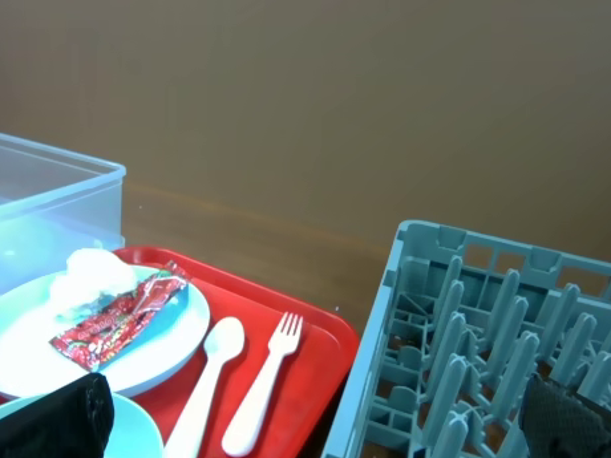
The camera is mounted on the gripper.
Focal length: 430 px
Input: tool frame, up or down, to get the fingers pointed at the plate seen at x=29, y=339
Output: Move down.
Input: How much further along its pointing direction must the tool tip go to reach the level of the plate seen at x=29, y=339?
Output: 21.9 cm ahead.
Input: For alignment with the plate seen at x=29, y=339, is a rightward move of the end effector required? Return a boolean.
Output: false
